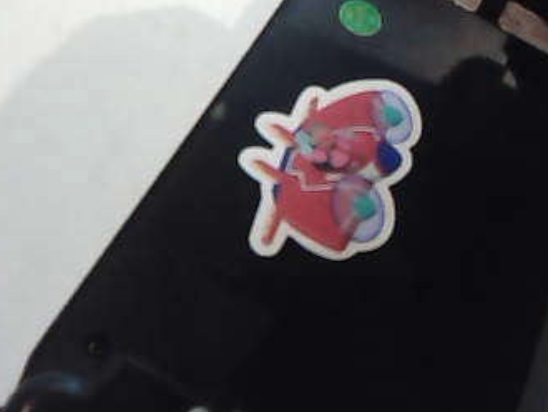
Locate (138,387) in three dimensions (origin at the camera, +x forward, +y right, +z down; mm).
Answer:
(120, -21, 28)

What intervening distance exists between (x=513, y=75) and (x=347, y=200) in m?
0.055

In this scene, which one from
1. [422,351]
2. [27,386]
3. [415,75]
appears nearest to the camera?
[27,386]

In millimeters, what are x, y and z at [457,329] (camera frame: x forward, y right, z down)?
(143, 34, 23)

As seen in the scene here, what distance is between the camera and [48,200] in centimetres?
16.2

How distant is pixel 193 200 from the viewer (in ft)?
0.469

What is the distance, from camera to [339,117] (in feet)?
0.515

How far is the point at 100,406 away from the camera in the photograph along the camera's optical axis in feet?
0.384

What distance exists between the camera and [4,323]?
15.1 cm

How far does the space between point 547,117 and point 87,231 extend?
0.105 m

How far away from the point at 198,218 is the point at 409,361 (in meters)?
0.046

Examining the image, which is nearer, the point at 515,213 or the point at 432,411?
the point at 432,411

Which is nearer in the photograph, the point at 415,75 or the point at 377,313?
the point at 377,313

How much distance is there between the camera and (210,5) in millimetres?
193

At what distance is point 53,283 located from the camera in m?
0.156

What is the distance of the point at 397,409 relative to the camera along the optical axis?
134 mm

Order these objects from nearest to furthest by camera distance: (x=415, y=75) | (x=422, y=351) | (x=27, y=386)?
1. (x=27, y=386)
2. (x=422, y=351)
3. (x=415, y=75)

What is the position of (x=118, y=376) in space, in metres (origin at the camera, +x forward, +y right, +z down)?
(0.121, -0.024, 0.026)

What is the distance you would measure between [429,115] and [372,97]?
0.013 m

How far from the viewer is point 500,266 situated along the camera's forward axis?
0.151m

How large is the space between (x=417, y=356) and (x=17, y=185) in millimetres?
89

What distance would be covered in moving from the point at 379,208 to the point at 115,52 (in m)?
0.076

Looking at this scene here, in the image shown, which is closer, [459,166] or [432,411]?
[432,411]
